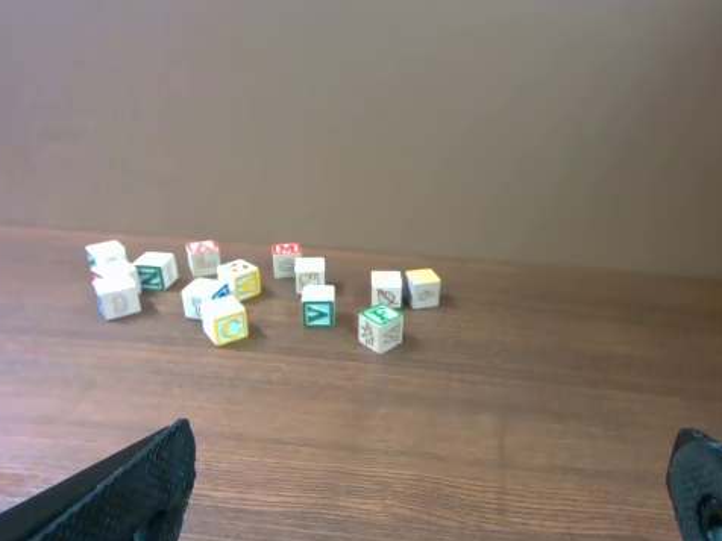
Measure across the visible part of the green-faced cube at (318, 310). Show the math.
True size ~ 3.9 cm
Edge pixels: (318, 285), (318, 326)
Size in the image = 326 - 285 = 41 px
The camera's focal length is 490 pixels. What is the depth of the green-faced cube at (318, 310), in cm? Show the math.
Distance = focal length * true size / size in the image = 490 * 3.9 / 41 = 46.6 cm
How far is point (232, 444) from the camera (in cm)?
33.1
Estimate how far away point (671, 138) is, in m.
0.575
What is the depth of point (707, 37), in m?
0.528
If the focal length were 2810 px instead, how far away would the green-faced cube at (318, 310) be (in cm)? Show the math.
Distance = focal length * true size / size in the image = 2810 * 3.9 / 41 = 267.3 cm
